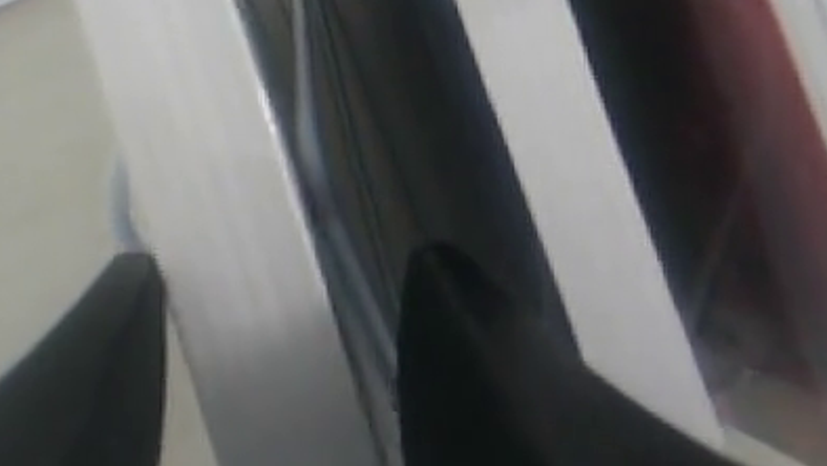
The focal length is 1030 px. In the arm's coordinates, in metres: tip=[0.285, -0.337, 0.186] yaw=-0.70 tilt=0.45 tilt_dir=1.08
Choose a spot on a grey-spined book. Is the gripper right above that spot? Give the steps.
Grey-spined book: at (204, 164)
Spot straight below the gripper: (297, 371)
Offset right in the image ≈ -0.010 m
Offset up in the image ≈ 0.024 m
Image right, in the arm's axes = (cos(yaw), sin(yaw)) = (cos(-0.70), sin(-0.70)) = (0.765, -0.644)
Image up, in the arm's axes = (-sin(yaw), cos(yaw)) = (0.644, 0.765)
Move = offset right × image right + offset up × image up = -0.010 × (0.765, -0.644) + 0.024 × (0.644, 0.765) = (0.008, 0.025) m
New position = tip + move = (0.285, -0.337) + (0.008, 0.025) = (0.293, -0.312) m
Distance to move = √(0.008² + 0.025²) = 0.026 m
Lined up (within 0.02 m)? 0.026 ≥ 0.02, so no
